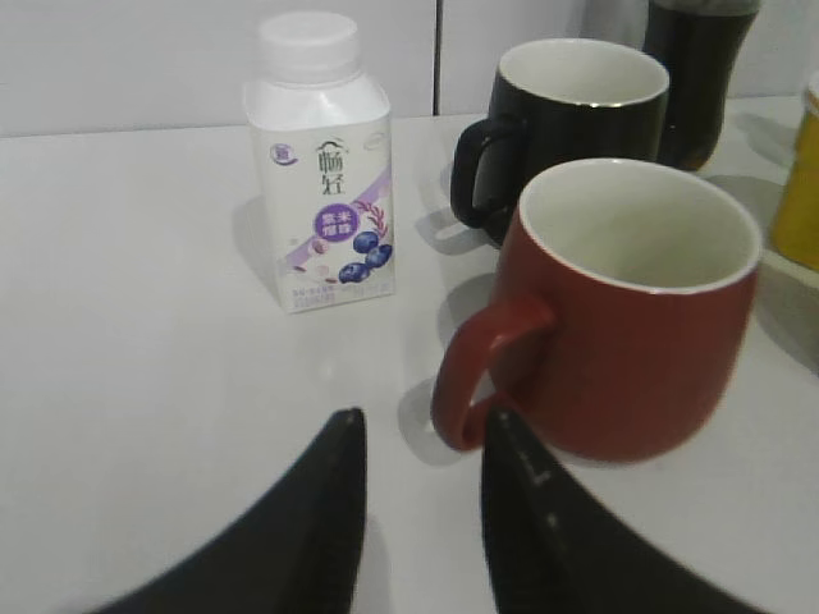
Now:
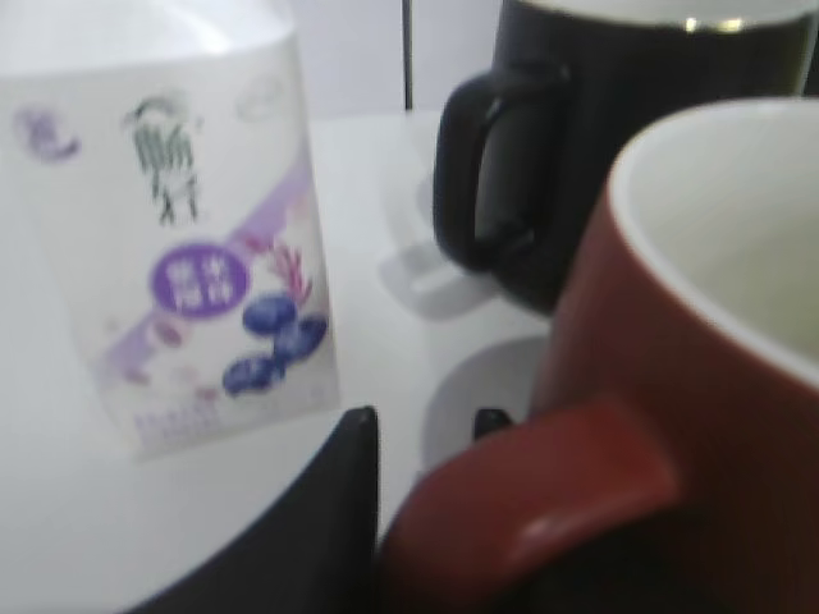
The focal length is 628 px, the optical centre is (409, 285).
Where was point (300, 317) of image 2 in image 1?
[380, 244]
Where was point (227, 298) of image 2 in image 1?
[347, 232]
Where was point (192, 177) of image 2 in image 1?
[340, 174]
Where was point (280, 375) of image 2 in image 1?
[367, 273]
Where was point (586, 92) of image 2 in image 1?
[536, 134]
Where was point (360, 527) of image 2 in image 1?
on the gripper
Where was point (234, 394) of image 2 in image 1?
[343, 281]
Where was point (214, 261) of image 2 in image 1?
[344, 213]
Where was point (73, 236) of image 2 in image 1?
[285, 198]
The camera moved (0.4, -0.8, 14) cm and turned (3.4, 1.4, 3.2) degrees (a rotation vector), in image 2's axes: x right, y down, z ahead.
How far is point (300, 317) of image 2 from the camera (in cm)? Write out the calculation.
Match in image 1: (380, 244)
Lens distortion: small
Without the rotation = (380, 244) rotated by (-3.4, -1.4, -3.2) degrees = (363, 283)
Parallax in x = 363 − 300 = 63 px
Pixels from centre = 363 − 409 = -46 px
Depth = (focal length × move right − pixels from centre × move ahead) ÷ parallax = (628 × 0.4 − (-46) × 14) ÷ 63 = (251.2 − (-644)) ÷ 63 = 895.2 ÷ 63 = 14.2 cm
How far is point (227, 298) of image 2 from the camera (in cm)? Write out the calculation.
Match in image 1: (347, 232)
Lens distortion: small
Without the rotation = (347, 232) rotated by (-3.4, -1.4, -3.2) degrees = (330, 273)
Parallax in x = 330 − 227 = 103 px
Pixels from centre = 330 − 409 = -79 px
Depth = (focal length × move right − pixels from centre × move ahead) ÷ parallax = (628 × 0.4 − (-79) × 14) ÷ 103 = (251.2 − (-1106)) ÷ 103 = 1357.2 ÷ 103 = 13.2 cm
